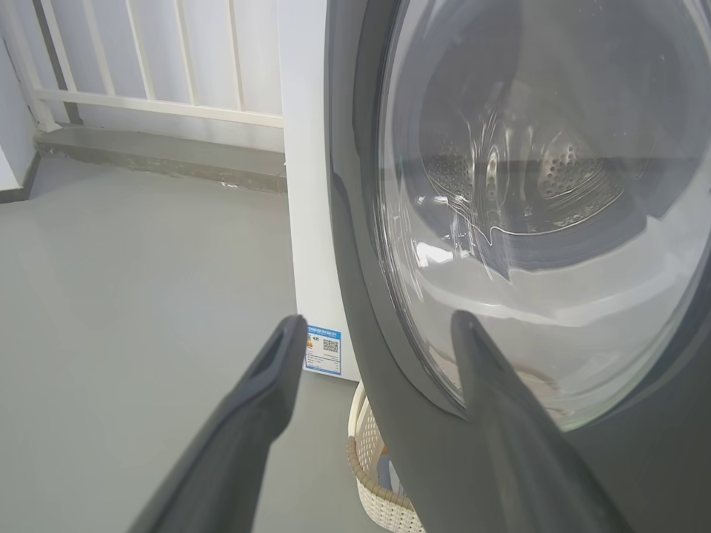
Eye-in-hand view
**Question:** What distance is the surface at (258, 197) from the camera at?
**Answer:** 127 cm.

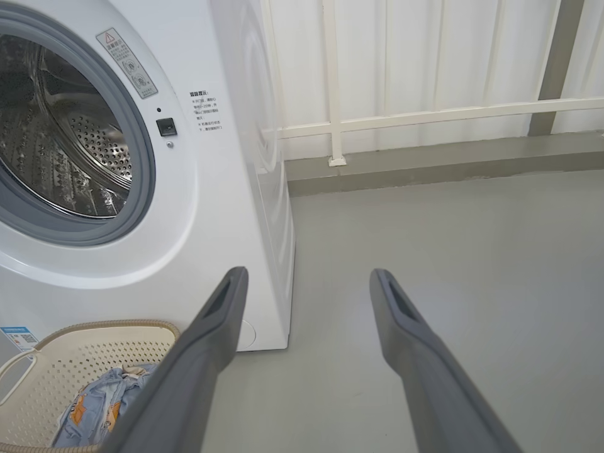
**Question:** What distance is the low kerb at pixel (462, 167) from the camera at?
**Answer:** 114 cm.

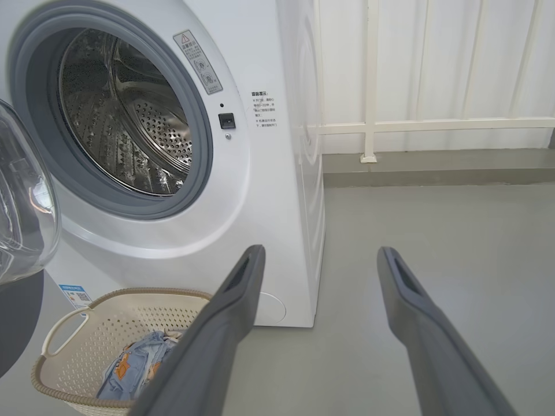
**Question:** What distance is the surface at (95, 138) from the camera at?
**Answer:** 60 cm.

